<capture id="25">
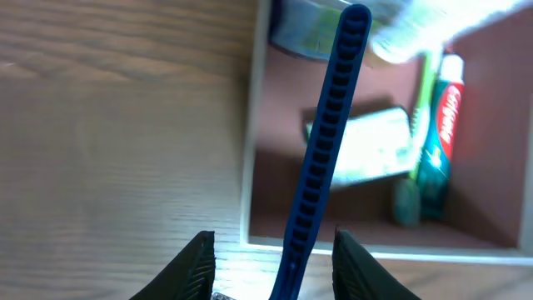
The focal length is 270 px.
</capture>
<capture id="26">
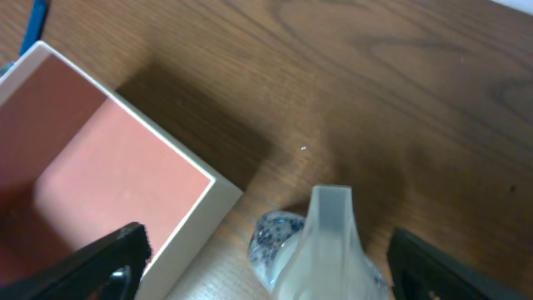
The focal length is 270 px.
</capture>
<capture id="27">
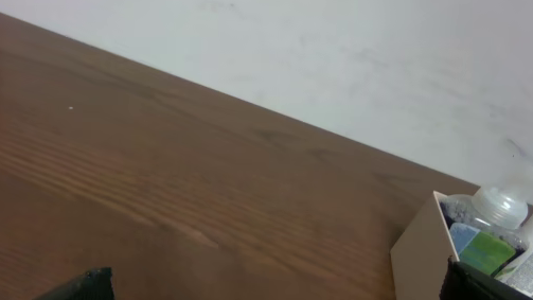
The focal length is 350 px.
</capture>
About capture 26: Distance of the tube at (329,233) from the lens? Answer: The distance between the camera and the tube at (329,233) comes out to 0.090 metres.
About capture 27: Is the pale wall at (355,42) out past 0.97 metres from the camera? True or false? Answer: false
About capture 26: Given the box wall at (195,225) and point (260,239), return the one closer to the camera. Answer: For the box wall at (195,225) versus point (260,239), closer to the camera is point (260,239).
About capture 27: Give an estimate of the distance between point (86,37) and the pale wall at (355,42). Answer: distance from point (86,37) to the pale wall at (355,42) is roughly 0.460 metres
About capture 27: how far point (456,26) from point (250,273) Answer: A string stretched from point (456,26) to point (250,273) would measure 0.472 metres.
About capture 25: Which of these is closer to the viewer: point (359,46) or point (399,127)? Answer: Looking at point (359,46) and point (399,127), what sits nearer the lens is point (359,46).
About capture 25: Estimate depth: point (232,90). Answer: From the lens, point (232,90) is about 0.238 metres away.
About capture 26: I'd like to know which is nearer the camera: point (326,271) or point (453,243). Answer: Between point (326,271) and point (453,243), the one that comes first in depth is point (326,271).
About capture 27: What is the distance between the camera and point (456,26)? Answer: The distance from the camera to point (456,26) is 0.514 metres.
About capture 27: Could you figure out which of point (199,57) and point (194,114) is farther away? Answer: Between point (199,57) and point (194,114), the one lying at greater depth is point (199,57).
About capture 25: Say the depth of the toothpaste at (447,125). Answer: The estimated depth of the toothpaste at (447,125) from the camera is 0.238 metres.
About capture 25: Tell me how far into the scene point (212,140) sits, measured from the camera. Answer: Relative to the camera, point (212,140) sits at a depth of 0.237 metres.
